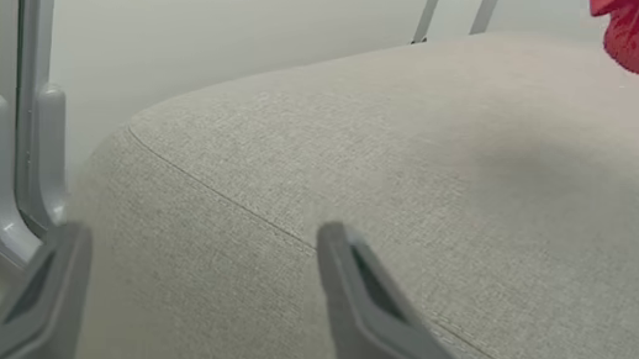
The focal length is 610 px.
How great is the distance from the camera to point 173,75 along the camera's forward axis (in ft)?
2.834

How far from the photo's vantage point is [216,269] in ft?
1.194

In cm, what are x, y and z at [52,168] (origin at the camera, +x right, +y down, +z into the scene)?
(-34.1, -1.5, 73.3)

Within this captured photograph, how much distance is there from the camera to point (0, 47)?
61.2 centimetres

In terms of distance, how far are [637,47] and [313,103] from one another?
0.707 ft

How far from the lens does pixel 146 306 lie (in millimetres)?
398

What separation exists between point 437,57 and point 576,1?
27.56 inches

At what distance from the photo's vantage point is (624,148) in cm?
51.7

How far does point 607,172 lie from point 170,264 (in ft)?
1.037

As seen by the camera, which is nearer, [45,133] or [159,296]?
[159,296]

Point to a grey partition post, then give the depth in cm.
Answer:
[27,141], 69.5 cm

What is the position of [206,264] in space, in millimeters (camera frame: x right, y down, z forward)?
(-70, 53, 368)

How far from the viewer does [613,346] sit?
30.9 cm

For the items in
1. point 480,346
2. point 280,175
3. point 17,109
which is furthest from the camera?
point 17,109

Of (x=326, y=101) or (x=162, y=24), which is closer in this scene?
(x=326, y=101)

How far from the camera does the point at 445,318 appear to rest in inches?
12.49

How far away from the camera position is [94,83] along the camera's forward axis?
0.746m

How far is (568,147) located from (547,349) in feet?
0.749

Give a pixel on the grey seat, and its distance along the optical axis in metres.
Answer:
[544,265], 0.346 metres
